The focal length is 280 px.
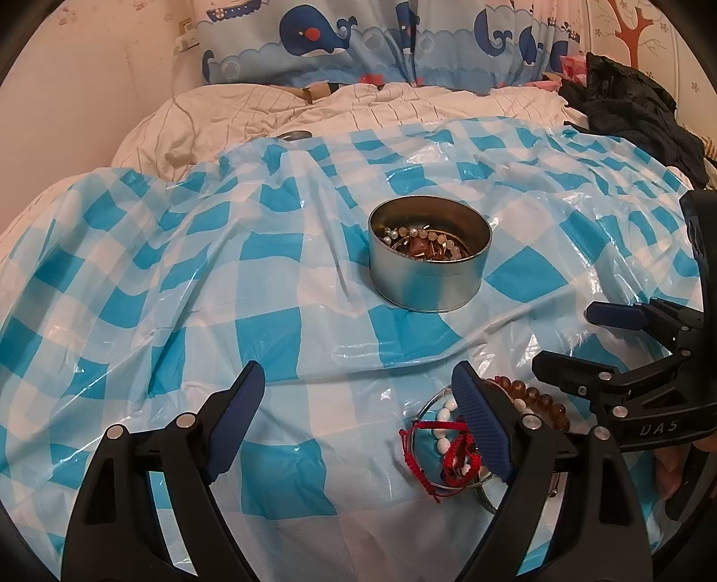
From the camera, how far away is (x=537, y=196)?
24.1 centimetres

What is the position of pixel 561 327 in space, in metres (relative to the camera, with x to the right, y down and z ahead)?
(0.159, 0.027, 0.170)

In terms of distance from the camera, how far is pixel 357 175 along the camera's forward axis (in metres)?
0.365

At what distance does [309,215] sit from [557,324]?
0.873 feet

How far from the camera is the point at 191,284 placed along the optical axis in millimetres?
209

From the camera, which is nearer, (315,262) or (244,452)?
(244,452)

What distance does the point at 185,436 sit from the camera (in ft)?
0.203

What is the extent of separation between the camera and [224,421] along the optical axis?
76 mm

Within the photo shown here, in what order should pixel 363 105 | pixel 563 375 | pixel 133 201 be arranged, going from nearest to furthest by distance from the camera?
pixel 563 375
pixel 133 201
pixel 363 105

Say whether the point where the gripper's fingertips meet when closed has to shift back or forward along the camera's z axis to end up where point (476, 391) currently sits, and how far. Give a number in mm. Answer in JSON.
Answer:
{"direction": "back", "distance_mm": 40}

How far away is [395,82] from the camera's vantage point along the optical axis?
0.778 metres

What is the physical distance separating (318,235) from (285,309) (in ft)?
0.326

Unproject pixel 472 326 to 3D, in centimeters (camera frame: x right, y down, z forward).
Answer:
(8.0, 2.4, 17.7)

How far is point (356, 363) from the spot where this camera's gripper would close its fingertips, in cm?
4.4

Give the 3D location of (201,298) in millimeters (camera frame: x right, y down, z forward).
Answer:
(-138, 6, 219)

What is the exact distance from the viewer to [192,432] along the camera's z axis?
65 millimetres

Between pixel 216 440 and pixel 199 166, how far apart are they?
56.9 centimetres

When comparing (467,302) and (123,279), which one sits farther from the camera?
(123,279)

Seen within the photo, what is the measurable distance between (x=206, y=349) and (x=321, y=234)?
0.154 m

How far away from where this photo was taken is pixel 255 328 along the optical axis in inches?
7.89

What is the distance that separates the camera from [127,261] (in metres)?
0.265

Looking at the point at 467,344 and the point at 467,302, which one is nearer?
the point at 467,344

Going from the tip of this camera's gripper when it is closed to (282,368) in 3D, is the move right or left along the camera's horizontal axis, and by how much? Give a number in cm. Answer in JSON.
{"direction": "left", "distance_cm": 5.1}

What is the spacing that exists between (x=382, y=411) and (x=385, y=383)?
0.066ft

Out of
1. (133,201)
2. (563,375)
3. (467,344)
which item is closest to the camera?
(563,375)

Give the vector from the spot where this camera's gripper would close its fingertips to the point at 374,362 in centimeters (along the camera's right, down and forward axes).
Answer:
(1.2, 1.0, 4.1)

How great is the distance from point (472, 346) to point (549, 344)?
0.211 feet
